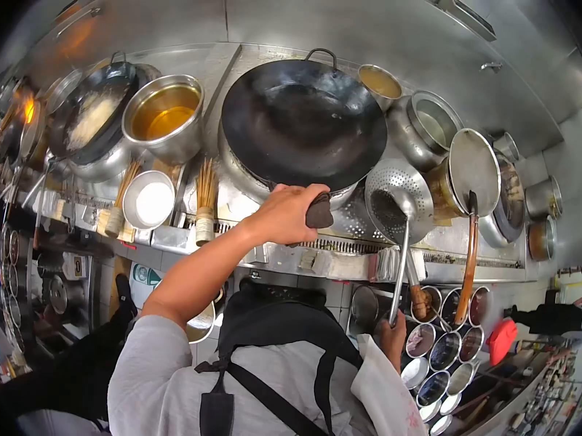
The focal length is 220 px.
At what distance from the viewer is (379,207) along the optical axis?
0.68m

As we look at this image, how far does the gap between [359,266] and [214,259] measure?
449 mm

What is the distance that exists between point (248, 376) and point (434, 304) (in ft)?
2.21

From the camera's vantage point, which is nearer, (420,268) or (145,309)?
(145,309)

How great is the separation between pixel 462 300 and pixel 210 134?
0.98 m

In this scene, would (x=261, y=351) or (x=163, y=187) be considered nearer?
(x=261, y=351)

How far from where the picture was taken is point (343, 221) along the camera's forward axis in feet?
2.36

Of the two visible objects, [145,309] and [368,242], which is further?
[368,242]

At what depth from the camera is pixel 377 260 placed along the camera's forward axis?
601 mm

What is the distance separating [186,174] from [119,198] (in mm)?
248

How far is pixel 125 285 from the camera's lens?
1.25 metres

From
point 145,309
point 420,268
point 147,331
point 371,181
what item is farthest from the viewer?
point 371,181

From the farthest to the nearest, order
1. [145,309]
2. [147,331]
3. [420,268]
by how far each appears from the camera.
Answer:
1. [420,268]
2. [145,309]
3. [147,331]

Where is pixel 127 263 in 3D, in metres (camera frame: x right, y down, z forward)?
(-1.199, 0.322, 1.287)

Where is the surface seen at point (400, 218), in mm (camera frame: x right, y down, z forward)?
(370, 1, 698)

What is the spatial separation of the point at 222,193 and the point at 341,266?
0.43m

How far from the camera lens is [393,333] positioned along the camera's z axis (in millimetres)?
461

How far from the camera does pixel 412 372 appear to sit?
554 mm

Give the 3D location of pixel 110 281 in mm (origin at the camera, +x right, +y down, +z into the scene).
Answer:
(-1367, 466, 1228)

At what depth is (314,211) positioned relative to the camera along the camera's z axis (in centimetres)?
37.5

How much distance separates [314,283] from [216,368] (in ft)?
4.15

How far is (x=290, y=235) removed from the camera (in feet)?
1.17

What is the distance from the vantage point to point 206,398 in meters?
0.15
